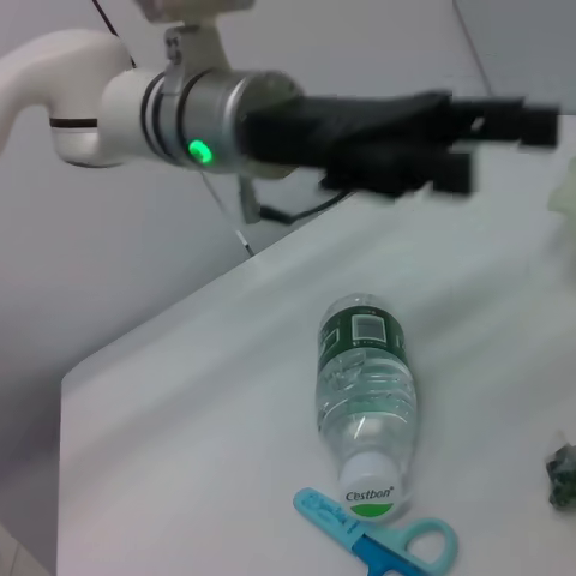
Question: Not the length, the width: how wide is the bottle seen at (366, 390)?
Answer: Approximately 0.056 metres

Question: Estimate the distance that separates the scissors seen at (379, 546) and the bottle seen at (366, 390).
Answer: Approximately 0.082 metres

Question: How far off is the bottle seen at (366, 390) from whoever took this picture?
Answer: Approximately 0.404 metres

